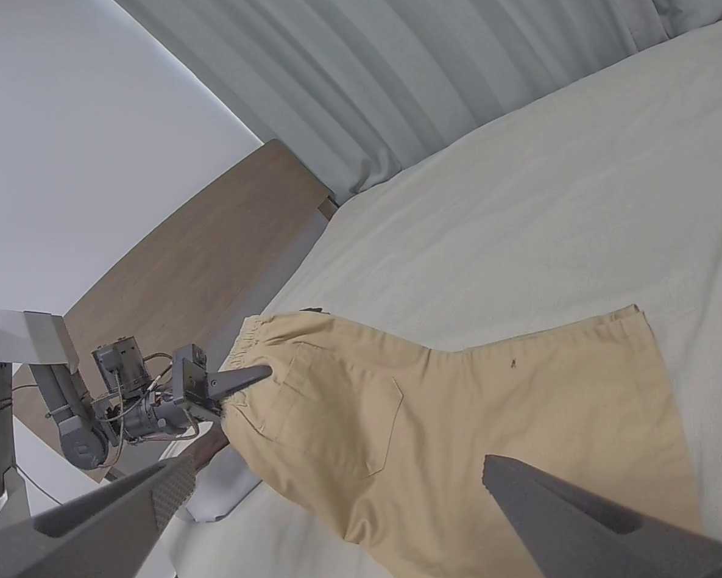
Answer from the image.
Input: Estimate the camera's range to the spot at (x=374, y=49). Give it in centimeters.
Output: 98.7
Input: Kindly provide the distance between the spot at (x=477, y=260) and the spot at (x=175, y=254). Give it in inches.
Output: 38.0
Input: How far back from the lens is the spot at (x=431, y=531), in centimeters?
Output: 21.9
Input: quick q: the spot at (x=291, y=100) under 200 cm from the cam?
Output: yes
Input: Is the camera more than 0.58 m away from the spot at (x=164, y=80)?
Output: yes
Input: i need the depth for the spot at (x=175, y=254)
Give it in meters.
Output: 0.989
